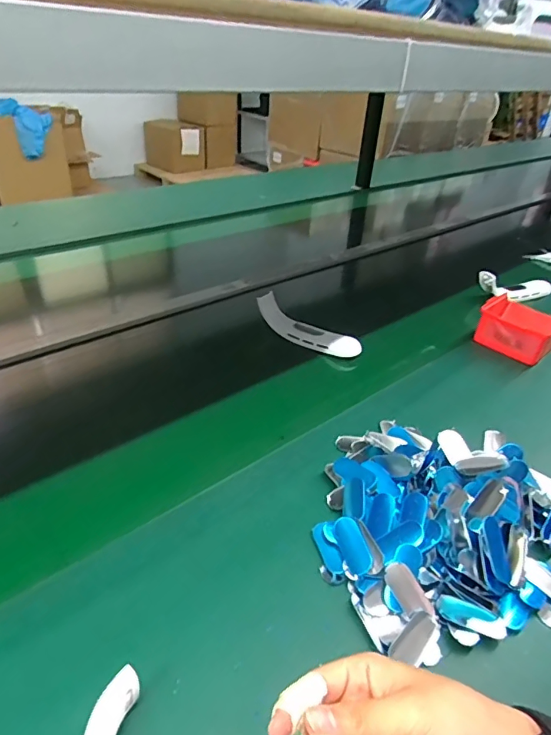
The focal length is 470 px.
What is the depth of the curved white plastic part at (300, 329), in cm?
83.5
